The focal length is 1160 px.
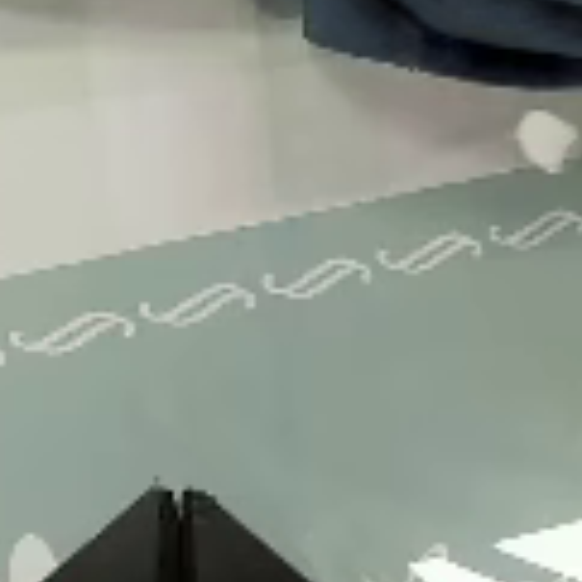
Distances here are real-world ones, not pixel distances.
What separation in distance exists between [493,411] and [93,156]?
0.478 ft

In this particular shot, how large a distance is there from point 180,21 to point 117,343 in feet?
0.28

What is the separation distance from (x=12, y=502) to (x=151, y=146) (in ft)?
0.33

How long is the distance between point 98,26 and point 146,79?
18mm

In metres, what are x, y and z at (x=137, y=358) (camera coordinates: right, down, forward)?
(-0.041, 0.018, 0.309)

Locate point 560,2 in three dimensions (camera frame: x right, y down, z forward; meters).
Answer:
(0.063, -0.067, 0.281)

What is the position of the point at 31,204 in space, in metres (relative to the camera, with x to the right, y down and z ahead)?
(-0.066, -0.022, 0.290)

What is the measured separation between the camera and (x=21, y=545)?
30.7cm

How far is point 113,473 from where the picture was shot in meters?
0.31

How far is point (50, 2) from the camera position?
0.923ft

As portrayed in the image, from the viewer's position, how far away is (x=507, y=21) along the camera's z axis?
28.0cm

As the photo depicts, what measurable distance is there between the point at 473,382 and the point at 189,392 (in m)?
0.09

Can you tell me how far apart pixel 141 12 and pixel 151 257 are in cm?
6.2

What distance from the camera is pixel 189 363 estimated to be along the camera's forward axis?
1.034 ft

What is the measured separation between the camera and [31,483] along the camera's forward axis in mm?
305

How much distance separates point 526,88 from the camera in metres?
0.31

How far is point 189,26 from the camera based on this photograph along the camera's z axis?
0.971 feet

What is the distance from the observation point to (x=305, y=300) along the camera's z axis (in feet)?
1.06
